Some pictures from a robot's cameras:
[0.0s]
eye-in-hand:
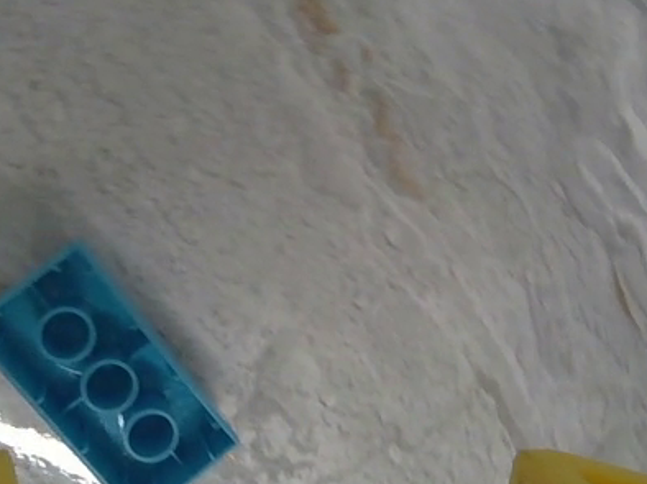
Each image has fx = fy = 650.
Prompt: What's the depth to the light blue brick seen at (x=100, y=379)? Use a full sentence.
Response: The camera sees the light blue brick seen at (x=100, y=379) at a depth of 15.0 cm.

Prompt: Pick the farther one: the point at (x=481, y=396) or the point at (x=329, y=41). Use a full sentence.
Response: In this photo, of the point at (x=481, y=396) and the point at (x=329, y=41), the more distant one is the point at (x=481, y=396).

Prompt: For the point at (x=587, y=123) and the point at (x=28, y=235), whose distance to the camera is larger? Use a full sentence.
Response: Comparing the point at (x=587, y=123) with the point at (x=28, y=235), the object at greater depth is the point at (x=587, y=123).

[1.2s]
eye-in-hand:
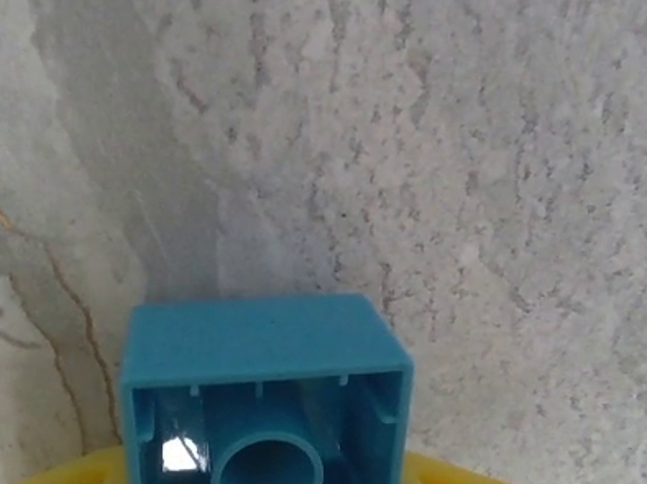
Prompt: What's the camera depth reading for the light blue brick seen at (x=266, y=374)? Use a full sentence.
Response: From the lens, the light blue brick seen at (x=266, y=374) is about 6.9 cm away.

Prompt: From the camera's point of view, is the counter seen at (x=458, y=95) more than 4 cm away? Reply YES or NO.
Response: YES

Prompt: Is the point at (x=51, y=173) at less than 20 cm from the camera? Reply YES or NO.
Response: YES

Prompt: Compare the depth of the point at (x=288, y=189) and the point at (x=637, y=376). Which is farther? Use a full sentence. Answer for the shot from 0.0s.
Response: Of the point at (x=288, y=189) and the point at (x=637, y=376), the one sitting further away is the point at (x=637, y=376).

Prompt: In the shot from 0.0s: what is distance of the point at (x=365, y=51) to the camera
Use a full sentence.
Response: Looking through the camera, the point at (x=365, y=51) is about 18.5 cm away.

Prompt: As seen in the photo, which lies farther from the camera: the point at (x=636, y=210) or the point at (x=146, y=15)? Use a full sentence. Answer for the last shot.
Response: As for the point at (x=636, y=210) and the point at (x=146, y=15), the farther away is the point at (x=636, y=210).

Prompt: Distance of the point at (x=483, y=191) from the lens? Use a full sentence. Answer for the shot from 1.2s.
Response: Along the camera's viewing axis, the point at (x=483, y=191) is 9.4 cm out.

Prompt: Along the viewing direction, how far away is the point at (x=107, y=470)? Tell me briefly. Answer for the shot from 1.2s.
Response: The camera depth at the point at (x=107, y=470) is 7.9 cm.

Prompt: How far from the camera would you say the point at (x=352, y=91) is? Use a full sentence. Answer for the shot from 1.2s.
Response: The photo places the point at (x=352, y=91) at a depth of 8.5 cm.

